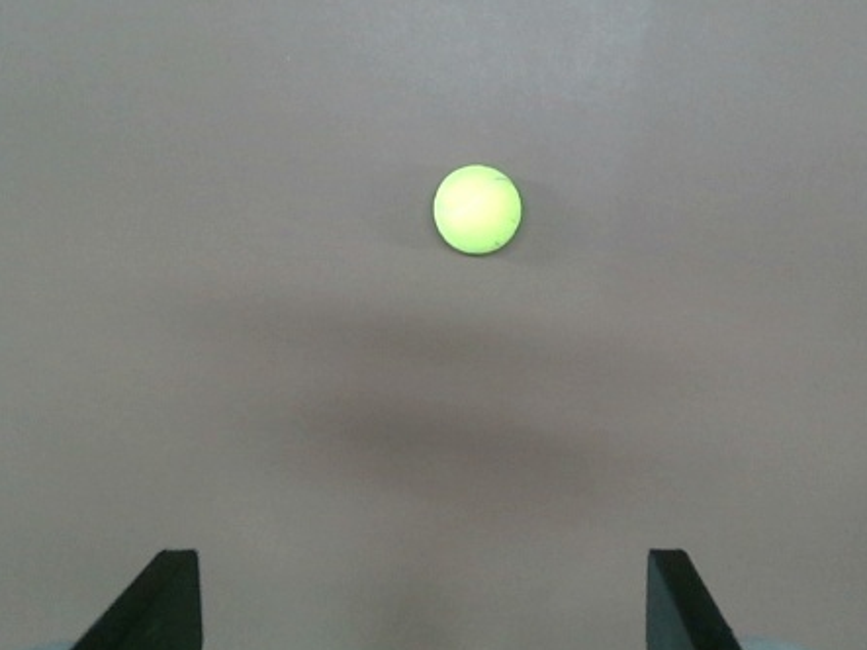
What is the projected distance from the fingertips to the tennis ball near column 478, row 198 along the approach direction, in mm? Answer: 396 millimeters
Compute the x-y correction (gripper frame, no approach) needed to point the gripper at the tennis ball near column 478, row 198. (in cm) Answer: right by 1.3 centimeters and up by 8.3 centimeters
